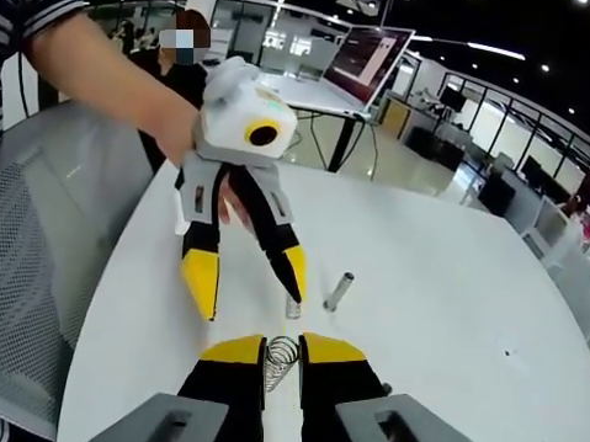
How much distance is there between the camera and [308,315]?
10.95 inches

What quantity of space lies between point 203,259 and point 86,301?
20.2cm

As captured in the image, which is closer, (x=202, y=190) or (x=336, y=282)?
(x=202, y=190)

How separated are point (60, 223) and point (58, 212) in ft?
0.045

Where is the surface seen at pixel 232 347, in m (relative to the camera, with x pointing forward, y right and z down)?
(0.092, -0.024, 0.050)

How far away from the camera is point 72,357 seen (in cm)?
16.6

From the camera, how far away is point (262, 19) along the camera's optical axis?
14.147ft

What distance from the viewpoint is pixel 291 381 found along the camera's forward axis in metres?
0.210

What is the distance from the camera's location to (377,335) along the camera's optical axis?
0.911 feet

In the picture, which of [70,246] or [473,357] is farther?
[473,357]

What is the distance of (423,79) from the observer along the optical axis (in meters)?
4.792

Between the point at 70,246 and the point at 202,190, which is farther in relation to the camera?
the point at 70,246

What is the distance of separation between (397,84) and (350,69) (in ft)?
17.986

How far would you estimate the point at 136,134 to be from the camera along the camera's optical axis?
0.365 m

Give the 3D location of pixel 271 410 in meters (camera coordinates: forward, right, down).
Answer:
(0.182, -0.017, 0.164)

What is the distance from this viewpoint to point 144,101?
208mm

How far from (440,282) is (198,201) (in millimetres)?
400
